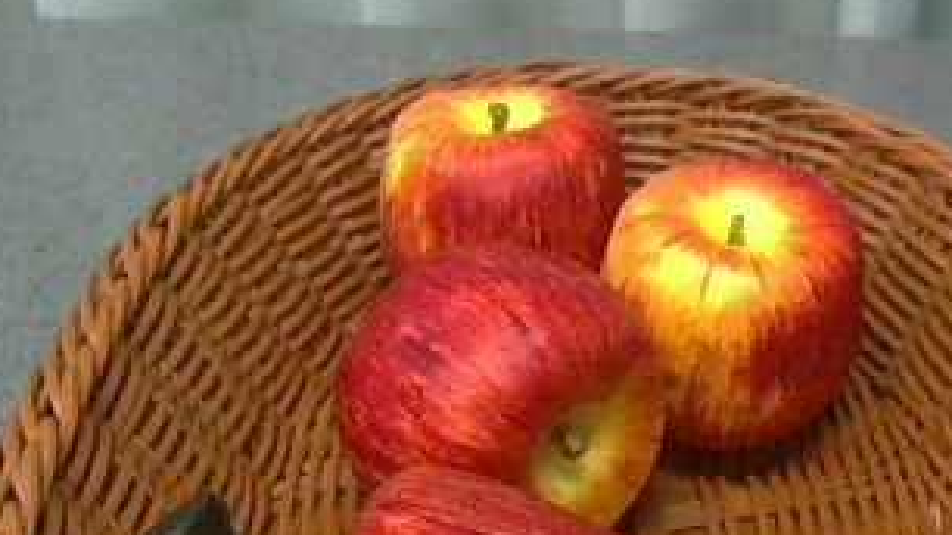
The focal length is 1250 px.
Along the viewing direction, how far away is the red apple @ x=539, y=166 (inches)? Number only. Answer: 12.6
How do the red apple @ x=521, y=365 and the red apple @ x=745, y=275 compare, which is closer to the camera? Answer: red apple @ x=521, y=365
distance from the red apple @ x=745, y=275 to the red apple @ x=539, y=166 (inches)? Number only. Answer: 2.6
